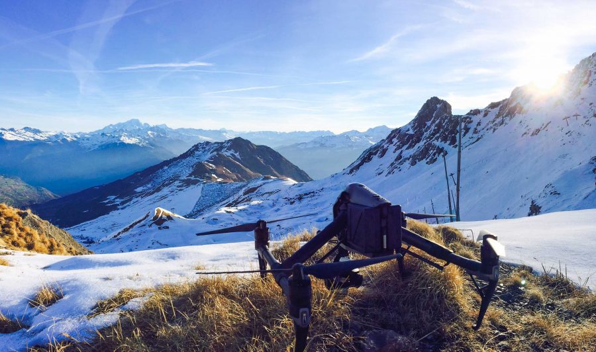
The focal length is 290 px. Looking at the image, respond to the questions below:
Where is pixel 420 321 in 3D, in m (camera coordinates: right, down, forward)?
(1.42, 1.68, 3.38)

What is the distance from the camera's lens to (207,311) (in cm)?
309

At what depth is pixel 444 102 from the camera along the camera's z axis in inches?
2820

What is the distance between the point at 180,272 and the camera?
5152 millimetres

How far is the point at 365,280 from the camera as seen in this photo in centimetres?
429

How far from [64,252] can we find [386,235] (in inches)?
482

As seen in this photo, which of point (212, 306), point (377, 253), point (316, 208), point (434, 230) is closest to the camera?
point (377, 253)

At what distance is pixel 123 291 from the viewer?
152 inches

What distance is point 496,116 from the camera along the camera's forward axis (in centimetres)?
5069

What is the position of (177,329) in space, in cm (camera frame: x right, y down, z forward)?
(-119, 153, 289)

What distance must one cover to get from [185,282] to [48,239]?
1014 centimetres

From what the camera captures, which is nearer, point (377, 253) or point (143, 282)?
point (377, 253)

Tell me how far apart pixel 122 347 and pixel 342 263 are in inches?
92.6

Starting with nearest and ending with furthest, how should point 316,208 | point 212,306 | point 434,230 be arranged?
point 212,306 < point 434,230 < point 316,208

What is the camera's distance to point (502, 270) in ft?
15.9

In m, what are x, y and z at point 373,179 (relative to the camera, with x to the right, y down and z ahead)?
(16.85, 0.81, 64.69)

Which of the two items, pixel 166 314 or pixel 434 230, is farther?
pixel 434 230

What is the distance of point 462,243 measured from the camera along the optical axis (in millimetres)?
6680

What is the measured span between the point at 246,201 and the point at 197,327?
7602 centimetres

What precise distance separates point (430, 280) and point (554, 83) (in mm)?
57105

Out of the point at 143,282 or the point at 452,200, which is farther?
the point at 452,200

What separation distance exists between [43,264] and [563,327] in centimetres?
879

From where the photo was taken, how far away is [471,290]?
4.14 m
